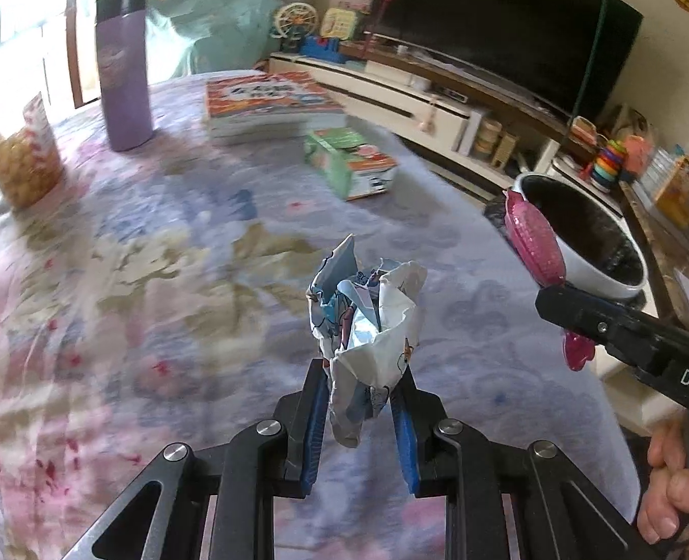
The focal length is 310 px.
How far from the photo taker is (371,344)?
0.093 meters

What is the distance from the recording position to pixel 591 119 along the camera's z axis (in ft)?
3.097

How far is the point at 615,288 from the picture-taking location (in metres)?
0.216

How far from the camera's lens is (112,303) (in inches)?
6.69

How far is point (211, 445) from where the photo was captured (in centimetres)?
13.1

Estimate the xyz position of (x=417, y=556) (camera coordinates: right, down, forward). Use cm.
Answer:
(3.3, 13.2, 10.7)

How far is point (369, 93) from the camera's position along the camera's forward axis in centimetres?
125.4

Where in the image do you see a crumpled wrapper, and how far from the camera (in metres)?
(367, 327), 0.103 metres

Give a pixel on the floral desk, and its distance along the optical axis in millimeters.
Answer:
[176, 256], 203 millimeters

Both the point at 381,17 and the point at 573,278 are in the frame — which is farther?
the point at 381,17

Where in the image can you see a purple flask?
(124, 70)

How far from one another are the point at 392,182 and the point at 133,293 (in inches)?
9.40

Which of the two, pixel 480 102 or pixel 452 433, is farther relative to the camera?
pixel 480 102

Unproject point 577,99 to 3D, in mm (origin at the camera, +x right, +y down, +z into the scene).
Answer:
(968, -776, 911)

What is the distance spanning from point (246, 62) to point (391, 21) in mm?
754

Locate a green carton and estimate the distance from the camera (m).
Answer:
(352, 164), 0.255 m

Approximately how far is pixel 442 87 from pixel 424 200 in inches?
48.88

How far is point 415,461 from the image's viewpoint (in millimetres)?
68

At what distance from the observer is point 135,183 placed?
0.250 m

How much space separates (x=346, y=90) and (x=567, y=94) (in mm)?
1009

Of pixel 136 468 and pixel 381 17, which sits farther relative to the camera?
pixel 381 17
